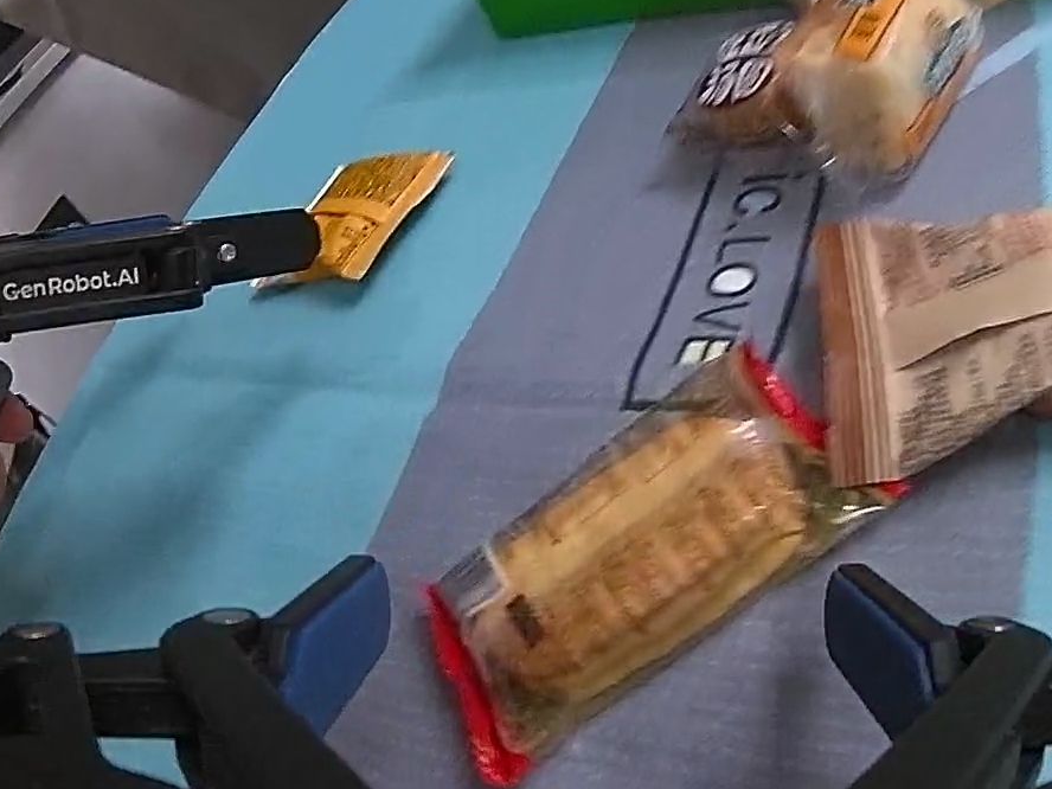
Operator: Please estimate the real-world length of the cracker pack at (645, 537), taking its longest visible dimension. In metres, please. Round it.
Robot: Around 0.09 m, longest side.
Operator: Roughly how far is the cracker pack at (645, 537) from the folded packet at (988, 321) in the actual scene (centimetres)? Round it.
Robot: It's about 9 cm.
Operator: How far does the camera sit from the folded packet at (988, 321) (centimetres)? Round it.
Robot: Close to 18 cm.
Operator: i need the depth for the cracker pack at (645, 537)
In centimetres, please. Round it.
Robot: 18 cm or so.
